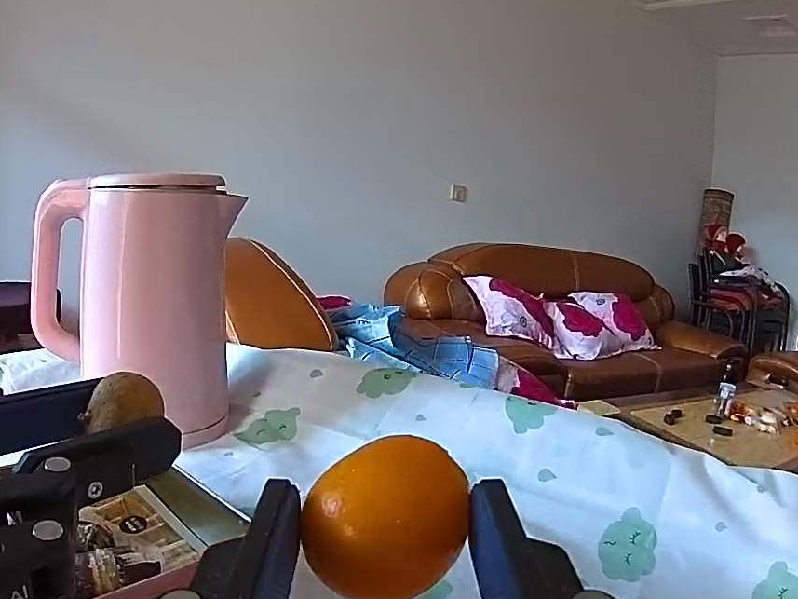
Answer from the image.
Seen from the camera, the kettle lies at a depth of 16.9 inches.
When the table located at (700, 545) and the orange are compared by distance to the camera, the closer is the orange.
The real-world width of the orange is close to 1.5 inches.
